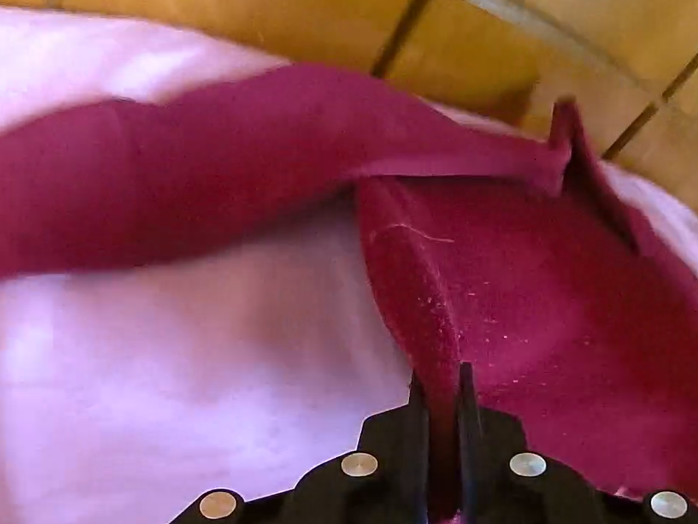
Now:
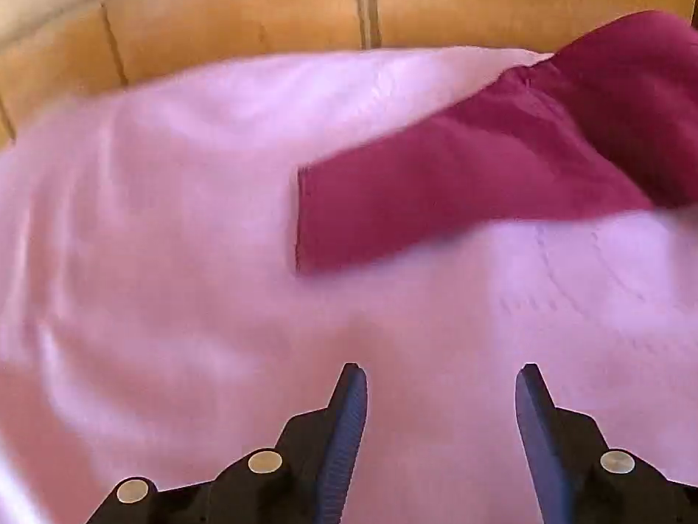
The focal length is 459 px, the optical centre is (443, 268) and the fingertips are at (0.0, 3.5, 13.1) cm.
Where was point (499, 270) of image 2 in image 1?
[10, 340]
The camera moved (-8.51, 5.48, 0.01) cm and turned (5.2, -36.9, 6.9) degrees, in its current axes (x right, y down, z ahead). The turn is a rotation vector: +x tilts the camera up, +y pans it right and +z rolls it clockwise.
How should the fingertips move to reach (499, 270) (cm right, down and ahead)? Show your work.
Same point in image 1: (10, 340)
Lens distortion: too large to triangulate
Depth ≈ 20.9 cm
Right of the camera = (x - centre x) * depth / focal length = (499 - 443) * 20.9 / 459 = 2.5 cm
Down from the camera = (y - centre y) * depth / focal length = (270 - 268) * 20.9 / 459 = 0.1 cm
From the fingertips = (right, down, depth) - fingertips = (2.5, 0.1, 20.9) - (0.0, 3.5, 13.1) = (2.5, -3.4, 7.8) cm
Between the fingers? no
